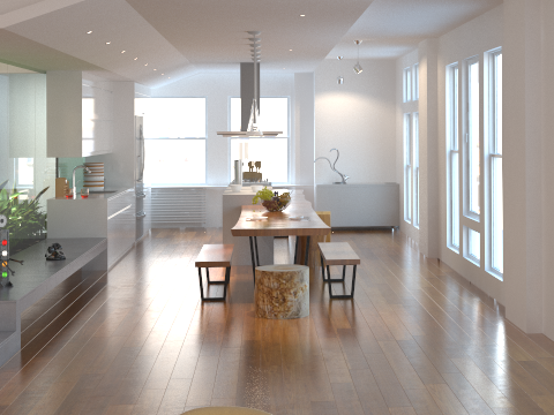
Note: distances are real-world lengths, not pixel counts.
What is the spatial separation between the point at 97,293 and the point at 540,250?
14.7ft

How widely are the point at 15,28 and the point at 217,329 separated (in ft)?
9.29

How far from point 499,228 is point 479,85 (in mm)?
1457

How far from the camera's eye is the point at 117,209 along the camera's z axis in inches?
496

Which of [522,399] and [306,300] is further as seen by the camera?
[306,300]

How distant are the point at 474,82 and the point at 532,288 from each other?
3.33 m

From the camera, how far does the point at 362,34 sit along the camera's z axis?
1182 cm

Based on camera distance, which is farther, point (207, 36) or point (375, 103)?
point (375, 103)

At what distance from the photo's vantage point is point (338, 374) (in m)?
6.70

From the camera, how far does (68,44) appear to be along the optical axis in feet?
28.3

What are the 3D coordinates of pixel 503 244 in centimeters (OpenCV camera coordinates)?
(203, 34, 908)

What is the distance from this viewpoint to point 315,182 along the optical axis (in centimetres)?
1641

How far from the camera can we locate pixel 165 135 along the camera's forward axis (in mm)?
17001

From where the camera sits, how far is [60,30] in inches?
307

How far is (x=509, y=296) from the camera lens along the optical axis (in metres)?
8.39

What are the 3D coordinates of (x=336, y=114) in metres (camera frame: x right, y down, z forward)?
(0.95, -1.49, 16.33)

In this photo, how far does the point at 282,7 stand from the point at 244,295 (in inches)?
126

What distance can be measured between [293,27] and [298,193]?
5.24 meters

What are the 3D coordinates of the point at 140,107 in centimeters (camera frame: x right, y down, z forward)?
(-197, -145, 1489)

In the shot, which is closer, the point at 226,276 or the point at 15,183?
the point at 226,276

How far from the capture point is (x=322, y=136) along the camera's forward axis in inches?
644

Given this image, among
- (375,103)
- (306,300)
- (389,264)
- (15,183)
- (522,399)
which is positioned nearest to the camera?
(522,399)

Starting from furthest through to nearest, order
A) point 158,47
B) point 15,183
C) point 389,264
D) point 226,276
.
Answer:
point 389,264 → point 158,47 → point 15,183 → point 226,276
